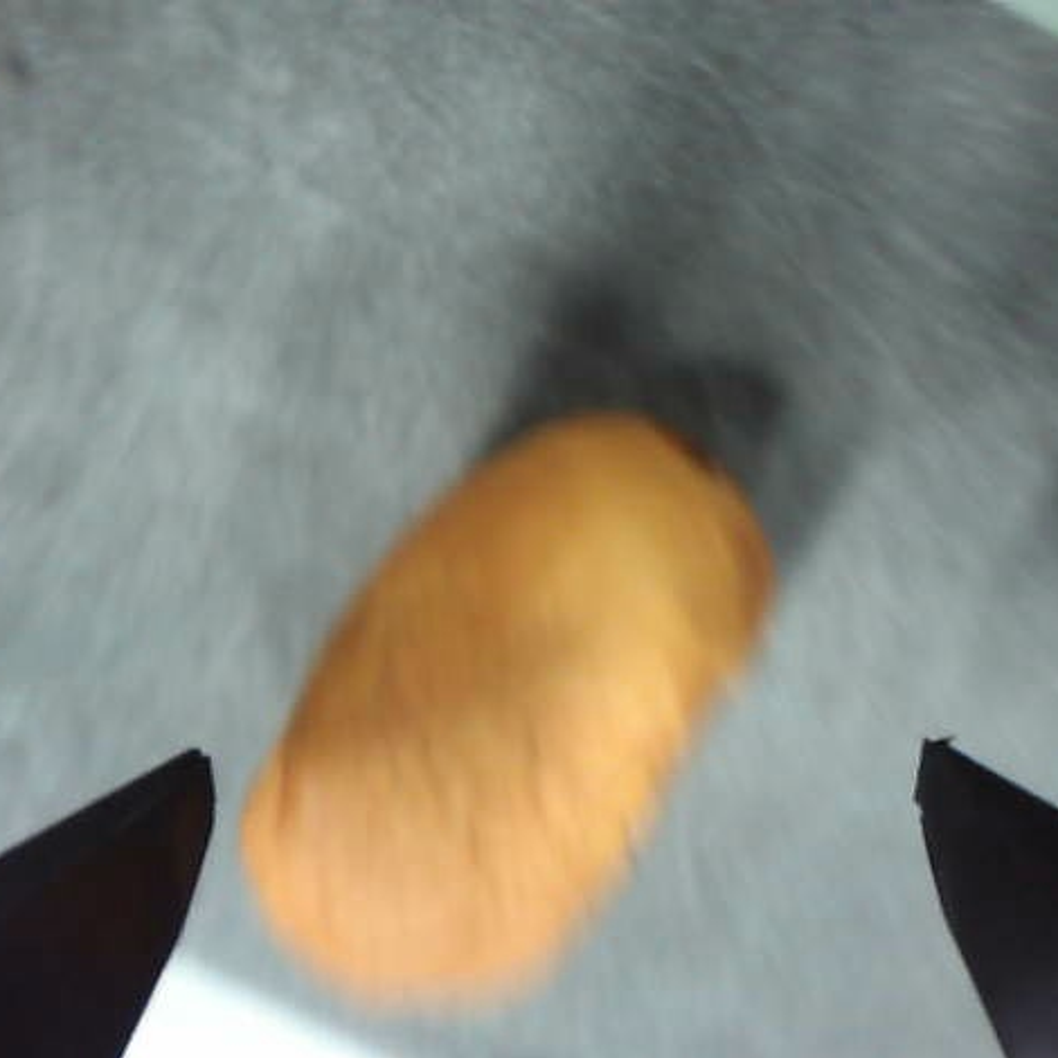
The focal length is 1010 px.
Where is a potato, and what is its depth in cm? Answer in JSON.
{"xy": [514, 701], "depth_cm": 12.2}
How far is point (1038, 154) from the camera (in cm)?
13.7
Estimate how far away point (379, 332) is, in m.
0.157
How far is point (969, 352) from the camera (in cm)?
14.6
